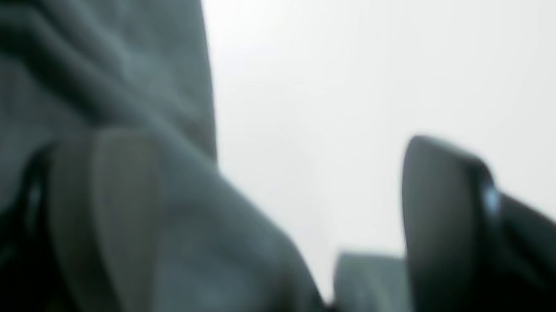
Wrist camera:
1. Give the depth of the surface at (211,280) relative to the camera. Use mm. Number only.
154
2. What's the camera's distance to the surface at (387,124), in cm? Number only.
21.9
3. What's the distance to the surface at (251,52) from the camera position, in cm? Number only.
19.6
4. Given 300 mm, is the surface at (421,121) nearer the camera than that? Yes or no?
yes
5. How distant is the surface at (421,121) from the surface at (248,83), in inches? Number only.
2.9
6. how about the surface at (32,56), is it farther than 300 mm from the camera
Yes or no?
no
